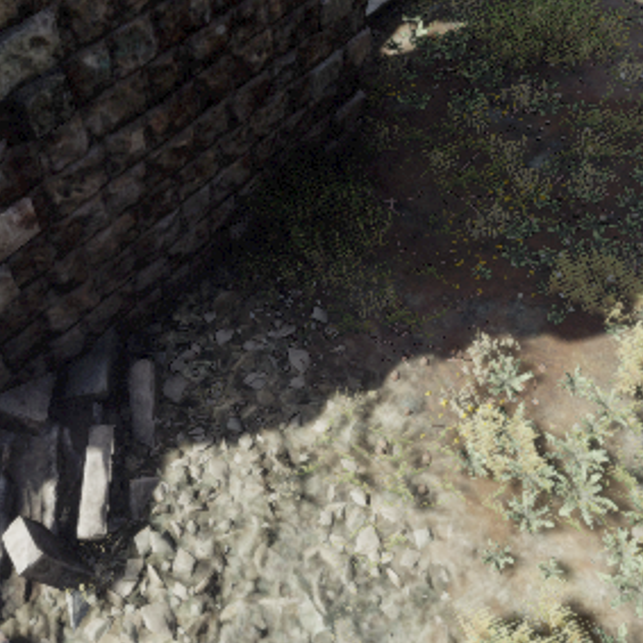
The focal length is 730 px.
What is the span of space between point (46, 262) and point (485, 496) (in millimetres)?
3650

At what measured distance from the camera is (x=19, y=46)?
3867mm

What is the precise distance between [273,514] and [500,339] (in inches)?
95.6

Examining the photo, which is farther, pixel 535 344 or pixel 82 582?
pixel 535 344

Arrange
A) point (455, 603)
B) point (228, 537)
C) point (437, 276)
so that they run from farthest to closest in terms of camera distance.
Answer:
point (437, 276), point (228, 537), point (455, 603)

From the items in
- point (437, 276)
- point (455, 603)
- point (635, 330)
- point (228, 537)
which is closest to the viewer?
point (455, 603)

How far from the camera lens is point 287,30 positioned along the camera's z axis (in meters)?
6.24

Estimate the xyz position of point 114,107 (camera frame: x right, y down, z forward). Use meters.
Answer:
(-1.50, -1.55, 4.96)

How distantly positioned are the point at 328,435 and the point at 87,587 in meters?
2.21

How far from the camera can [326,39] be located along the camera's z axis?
6.89 m

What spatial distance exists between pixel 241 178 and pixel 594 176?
141 inches

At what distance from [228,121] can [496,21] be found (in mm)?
4504

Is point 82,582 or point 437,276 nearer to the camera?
point 82,582

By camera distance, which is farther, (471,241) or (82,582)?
(471,241)

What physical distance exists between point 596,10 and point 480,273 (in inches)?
197

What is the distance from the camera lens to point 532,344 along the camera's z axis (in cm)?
665

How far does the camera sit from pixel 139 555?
5831mm

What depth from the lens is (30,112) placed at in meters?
4.21

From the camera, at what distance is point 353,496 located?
6.10m

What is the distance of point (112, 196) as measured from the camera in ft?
18.2

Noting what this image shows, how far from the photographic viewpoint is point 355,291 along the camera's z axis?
23.8ft

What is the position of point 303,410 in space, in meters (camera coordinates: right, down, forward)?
(-0.20, 0.71, 6.64)

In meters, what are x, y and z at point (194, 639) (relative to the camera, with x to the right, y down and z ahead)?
(-0.94, 2.15, 5.51)
